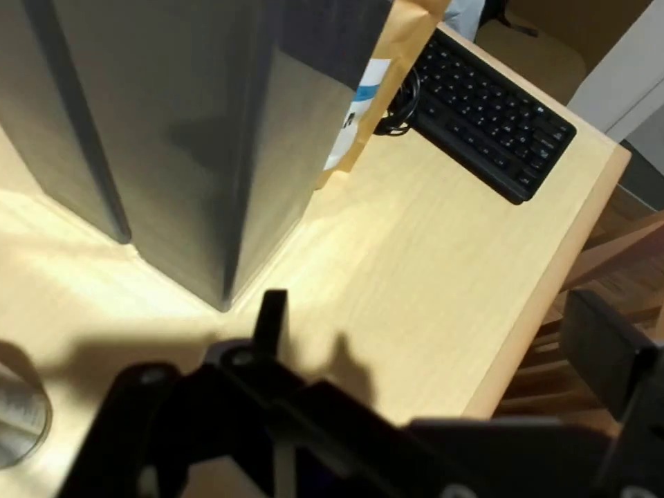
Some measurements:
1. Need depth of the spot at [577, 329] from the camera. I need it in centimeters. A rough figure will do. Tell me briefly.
Close to 15 centimeters.
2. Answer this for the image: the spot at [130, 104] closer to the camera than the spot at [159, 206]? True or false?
true
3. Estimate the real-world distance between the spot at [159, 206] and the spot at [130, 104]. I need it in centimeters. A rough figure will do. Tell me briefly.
Roughly 9 centimeters.
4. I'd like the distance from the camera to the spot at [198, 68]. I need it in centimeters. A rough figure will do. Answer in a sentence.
It's about 18 centimeters away.
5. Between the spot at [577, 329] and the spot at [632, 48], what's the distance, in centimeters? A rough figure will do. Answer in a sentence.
I get 138 centimeters.
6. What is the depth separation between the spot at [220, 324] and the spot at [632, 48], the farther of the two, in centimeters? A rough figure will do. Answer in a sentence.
Depth difference is 85 centimeters.
